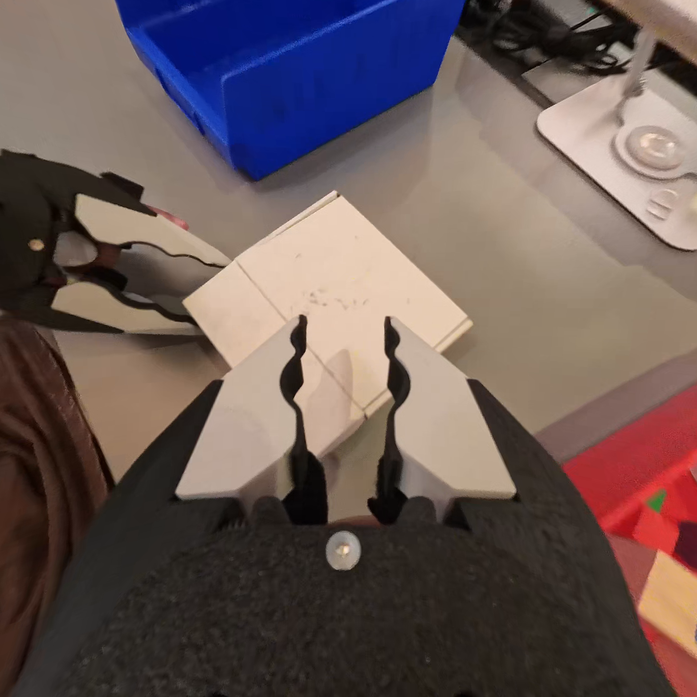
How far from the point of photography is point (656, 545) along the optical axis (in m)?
0.194

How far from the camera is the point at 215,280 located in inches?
8.78

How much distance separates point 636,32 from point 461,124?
0.261 m

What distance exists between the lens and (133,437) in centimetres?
23.4

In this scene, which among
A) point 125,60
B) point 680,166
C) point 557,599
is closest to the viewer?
point 557,599

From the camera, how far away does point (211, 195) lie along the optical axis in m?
0.308

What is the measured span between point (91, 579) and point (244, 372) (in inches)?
2.23

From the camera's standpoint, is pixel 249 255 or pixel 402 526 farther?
pixel 249 255

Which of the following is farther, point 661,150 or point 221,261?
point 661,150

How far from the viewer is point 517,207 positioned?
12.31 inches

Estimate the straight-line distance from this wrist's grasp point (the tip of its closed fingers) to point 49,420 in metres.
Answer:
0.322

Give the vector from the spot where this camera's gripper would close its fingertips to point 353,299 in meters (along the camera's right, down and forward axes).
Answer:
(0.004, -0.021, 0.065)

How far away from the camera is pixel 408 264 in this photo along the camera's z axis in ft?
0.743

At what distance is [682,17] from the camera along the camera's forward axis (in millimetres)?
206

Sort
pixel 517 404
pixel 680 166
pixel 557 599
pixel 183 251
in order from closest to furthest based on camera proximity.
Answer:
pixel 557 599
pixel 183 251
pixel 517 404
pixel 680 166

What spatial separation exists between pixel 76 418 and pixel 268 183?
30.6 centimetres

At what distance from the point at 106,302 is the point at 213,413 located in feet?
0.606

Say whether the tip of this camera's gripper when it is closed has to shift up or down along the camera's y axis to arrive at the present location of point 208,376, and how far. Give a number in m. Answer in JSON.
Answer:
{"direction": "down", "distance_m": 0.039}

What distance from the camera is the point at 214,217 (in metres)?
0.300

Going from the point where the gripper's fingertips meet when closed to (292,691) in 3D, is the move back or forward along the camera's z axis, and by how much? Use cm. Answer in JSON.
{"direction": "back", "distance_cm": 11.6}

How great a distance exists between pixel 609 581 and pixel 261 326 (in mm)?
203

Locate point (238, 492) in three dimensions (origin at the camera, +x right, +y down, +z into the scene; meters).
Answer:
(-0.023, 0.031, 0.062)

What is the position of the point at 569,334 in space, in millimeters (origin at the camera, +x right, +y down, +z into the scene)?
(204, -13, 270)

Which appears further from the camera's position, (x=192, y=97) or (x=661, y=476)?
(x=192, y=97)

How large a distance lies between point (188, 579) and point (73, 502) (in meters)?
0.320

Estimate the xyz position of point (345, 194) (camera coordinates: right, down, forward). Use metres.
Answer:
(-0.003, -0.166, 0.313)

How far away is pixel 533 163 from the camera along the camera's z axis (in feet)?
1.087
